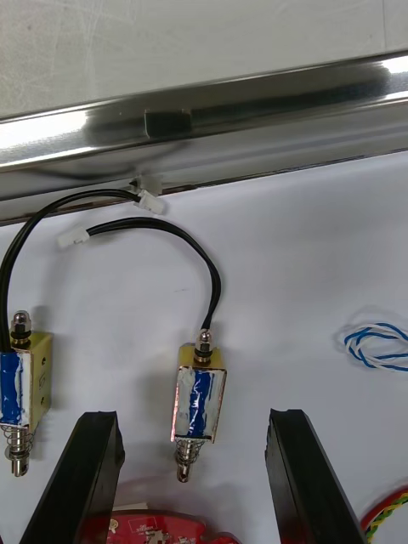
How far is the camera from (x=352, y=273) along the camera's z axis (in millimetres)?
121

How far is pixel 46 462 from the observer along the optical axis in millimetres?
126

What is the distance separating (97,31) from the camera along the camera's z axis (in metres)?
0.101

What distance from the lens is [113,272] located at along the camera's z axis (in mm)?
114

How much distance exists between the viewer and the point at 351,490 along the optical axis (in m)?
0.141

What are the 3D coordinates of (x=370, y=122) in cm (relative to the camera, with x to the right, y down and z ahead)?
(4.8, -3.8, 9.0)

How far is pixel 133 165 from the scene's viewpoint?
0.088 metres

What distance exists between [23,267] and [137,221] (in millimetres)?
41

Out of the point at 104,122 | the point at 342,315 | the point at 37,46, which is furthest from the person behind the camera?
the point at 342,315

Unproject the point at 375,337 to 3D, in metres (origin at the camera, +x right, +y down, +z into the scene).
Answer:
(0.069, 0.028, 0.127)

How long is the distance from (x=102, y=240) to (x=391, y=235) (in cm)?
10.2

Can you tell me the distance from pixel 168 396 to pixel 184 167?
0.083m

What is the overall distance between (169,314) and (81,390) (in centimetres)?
4.3

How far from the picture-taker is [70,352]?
118 millimetres

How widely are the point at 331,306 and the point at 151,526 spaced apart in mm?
102

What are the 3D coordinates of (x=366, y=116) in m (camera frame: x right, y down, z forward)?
(0.044, -0.038, 0.086)

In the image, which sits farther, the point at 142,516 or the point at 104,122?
the point at 142,516

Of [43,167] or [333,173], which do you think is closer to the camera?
[43,167]

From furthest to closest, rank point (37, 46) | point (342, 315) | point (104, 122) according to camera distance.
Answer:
point (342, 315) → point (37, 46) → point (104, 122)

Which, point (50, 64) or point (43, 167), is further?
point (50, 64)

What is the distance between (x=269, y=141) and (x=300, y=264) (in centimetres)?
4.8

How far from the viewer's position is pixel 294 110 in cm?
7.9

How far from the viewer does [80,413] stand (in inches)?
4.84
